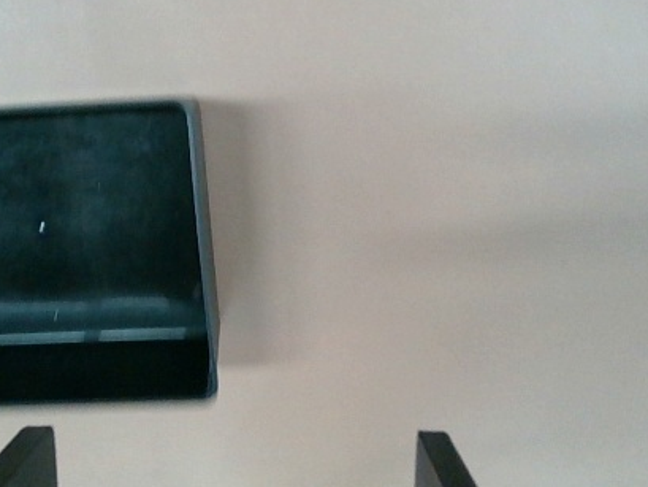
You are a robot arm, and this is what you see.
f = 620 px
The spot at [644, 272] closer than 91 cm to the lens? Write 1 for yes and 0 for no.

1

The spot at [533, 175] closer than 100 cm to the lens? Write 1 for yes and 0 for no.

1

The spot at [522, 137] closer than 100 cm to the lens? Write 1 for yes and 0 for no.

1

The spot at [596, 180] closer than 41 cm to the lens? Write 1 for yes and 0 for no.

0

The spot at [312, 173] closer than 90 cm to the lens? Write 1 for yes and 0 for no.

1

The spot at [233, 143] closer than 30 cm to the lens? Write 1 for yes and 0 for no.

0

